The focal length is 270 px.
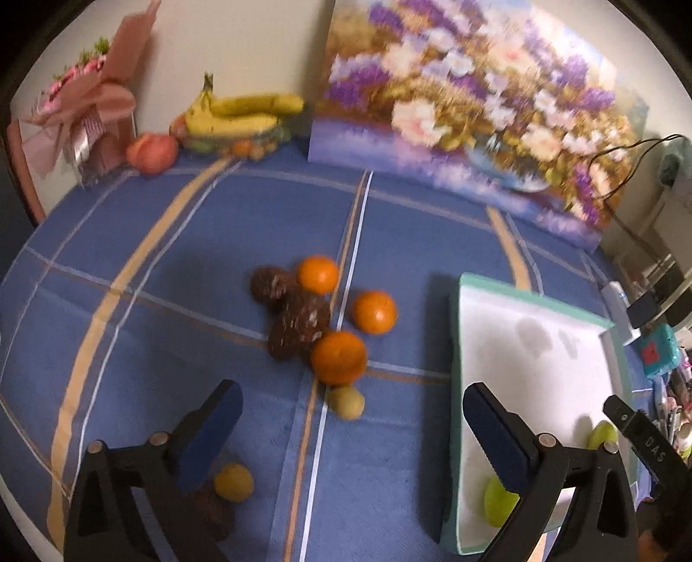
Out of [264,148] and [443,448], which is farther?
[264,148]

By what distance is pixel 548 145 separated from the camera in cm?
27.9

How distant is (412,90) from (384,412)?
0.395 metres

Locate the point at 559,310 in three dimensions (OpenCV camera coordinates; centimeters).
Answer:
(24.9, 0.8, 24.3)

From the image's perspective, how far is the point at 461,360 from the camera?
181 mm

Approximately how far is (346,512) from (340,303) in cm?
16.8

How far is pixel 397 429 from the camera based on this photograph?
177 millimetres

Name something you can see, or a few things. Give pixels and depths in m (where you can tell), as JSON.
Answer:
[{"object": "flower painting", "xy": [454, 108], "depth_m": 0.283}, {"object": "white tray", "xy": [459, 345], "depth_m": 0.192}, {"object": "pink bouquet", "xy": [86, 113]}, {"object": "small yellow-green fruit", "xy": [346, 402], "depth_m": 0.163}, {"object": "green fruit", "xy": [498, 502], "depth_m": 0.123}, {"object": "yellow fruit", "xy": [234, 482], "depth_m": 0.124}]

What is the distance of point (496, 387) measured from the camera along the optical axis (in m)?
0.203

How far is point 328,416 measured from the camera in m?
0.177

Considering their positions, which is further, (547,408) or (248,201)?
(248,201)

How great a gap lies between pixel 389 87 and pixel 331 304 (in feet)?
1.035

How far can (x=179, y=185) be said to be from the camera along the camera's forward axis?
300mm

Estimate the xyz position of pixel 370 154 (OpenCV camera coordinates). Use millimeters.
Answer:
(30, -223, 352)

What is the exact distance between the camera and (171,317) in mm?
196

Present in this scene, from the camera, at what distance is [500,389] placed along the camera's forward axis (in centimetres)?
20.1

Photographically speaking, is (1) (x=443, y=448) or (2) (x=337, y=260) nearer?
(1) (x=443, y=448)

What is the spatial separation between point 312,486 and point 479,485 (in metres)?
0.127
